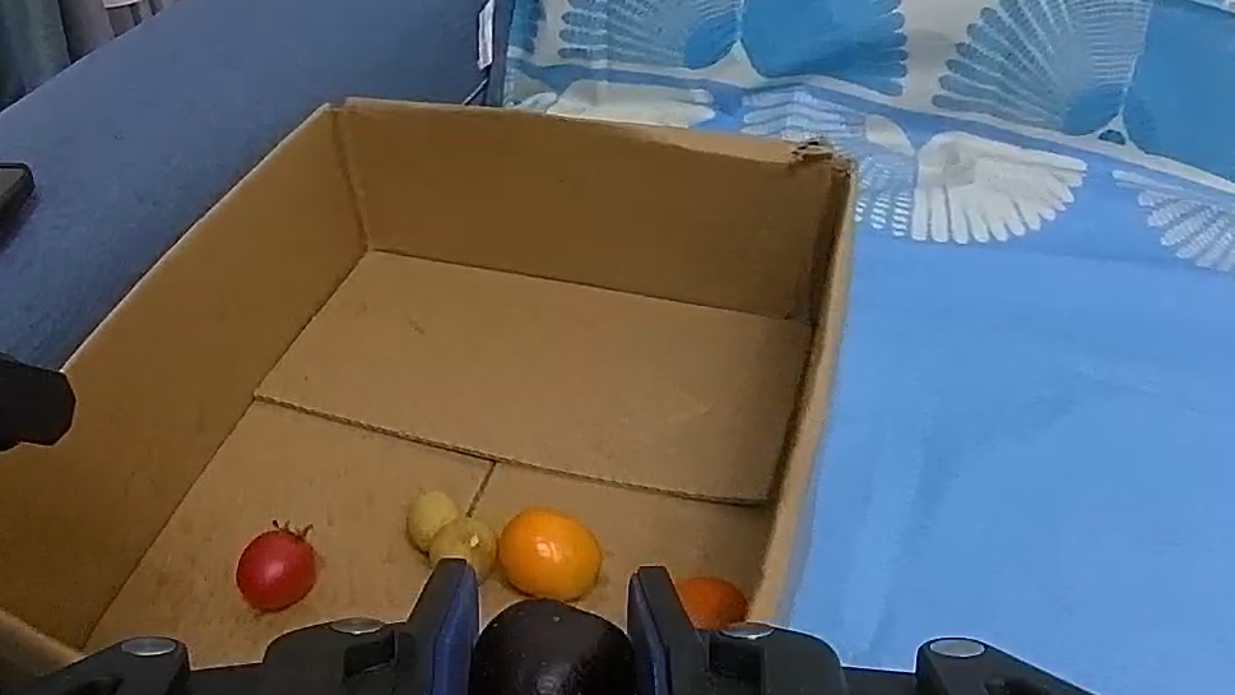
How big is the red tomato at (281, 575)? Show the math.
True size ≈ 3.3 cm
Edges: (256, 535), (298, 602)
Size in pixels = sqrt((298 - 256)^2 + (602 - 535)^2) = 79 px
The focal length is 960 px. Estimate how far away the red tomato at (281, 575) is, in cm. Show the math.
Depth = focal length * true size / size in pixels = 960 * 3.3 / 79 = 40.1 cm
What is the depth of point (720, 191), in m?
0.462
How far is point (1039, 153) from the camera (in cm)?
62.8
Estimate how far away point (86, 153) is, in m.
0.447
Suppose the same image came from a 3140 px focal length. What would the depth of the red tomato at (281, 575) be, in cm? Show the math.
Depth = focal length * true size / size in pixels = 3140 * 3.3 / 79 = 131.2 cm
